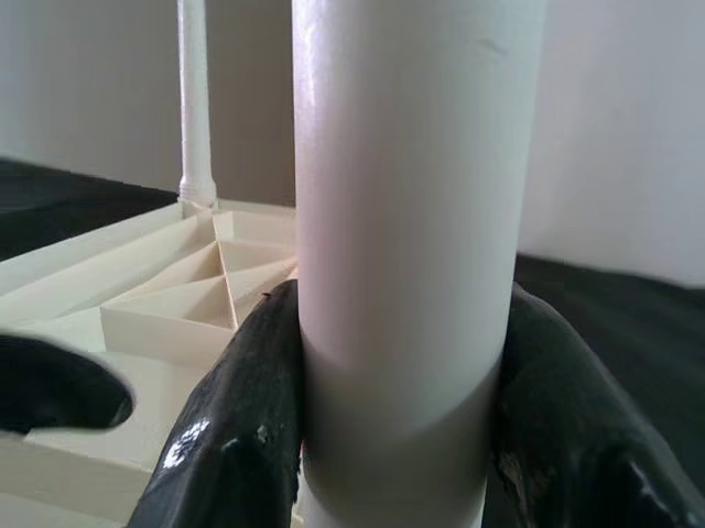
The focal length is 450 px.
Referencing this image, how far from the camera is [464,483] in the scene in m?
0.071

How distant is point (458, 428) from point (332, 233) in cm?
3.5

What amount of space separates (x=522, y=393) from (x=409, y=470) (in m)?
0.021

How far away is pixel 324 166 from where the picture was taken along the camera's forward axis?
0.206ft

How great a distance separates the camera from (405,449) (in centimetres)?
6.7

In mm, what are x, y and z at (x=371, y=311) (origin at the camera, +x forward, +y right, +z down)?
(62, 3, 8)

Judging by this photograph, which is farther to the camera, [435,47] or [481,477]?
[481,477]

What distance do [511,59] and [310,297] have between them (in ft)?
0.142

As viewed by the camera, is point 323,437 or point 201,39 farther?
point 201,39

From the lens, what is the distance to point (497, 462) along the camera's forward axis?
71 mm

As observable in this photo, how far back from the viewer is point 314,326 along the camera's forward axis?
0.068 m

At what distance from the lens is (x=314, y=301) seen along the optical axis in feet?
0.222

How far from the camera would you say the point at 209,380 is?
0.066 m

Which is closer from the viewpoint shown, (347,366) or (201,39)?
(347,366)

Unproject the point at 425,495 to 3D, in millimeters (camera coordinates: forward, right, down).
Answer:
(70, 11, 38)

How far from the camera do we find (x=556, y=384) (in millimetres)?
60

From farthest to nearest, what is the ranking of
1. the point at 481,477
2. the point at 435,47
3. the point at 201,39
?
the point at 201,39
the point at 481,477
the point at 435,47

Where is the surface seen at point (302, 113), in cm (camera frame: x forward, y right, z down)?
(6.6, -0.8, -2.1)

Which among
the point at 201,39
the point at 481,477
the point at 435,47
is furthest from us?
the point at 201,39

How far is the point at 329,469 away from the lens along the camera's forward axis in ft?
0.240

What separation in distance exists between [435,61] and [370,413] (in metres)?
0.049

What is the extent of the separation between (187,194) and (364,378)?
0.537m

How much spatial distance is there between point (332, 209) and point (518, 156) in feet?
0.089
